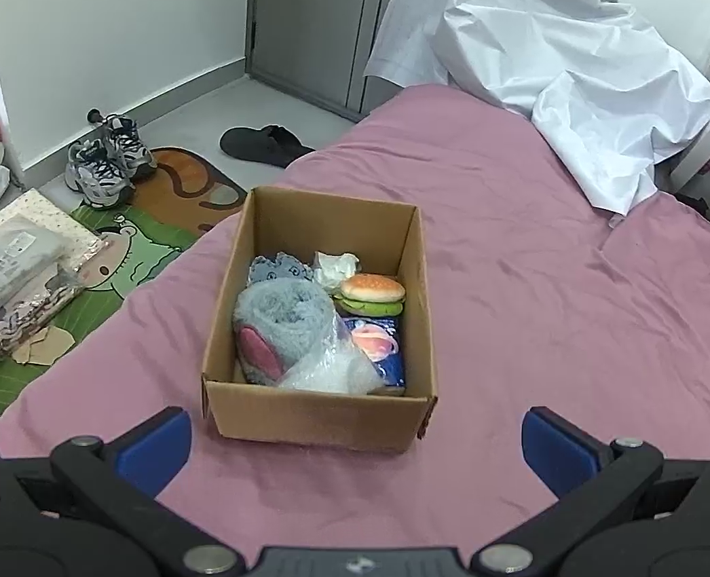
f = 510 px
> What's the distance to the surface at x=372, y=295 from the camera position?
42.4 cm
> Note to self: check how much farther the surface at x=455, y=202 is from the camera than the surface at x=308, y=362.
24.0 cm
> Any idea how far the surface at x=109, y=163 is from the surface at x=32, y=399?
93.4 cm
> the surface at x=109, y=163 further from lens than the surface at x=589, y=137
Return a boolean.
True
> how far apart the surface at x=292, y=415 and the surface at x=372, y=295
13.6 cm
> What's the depth of the surface at x=292, y=415 in this frame?
32.8 cm
> Need depth of the surface at x=32, y=399 from the camera.
35.6 cm
> So how far is the surface at x=308, y=362 from the surface at x=455, y=202?
32.5 cm
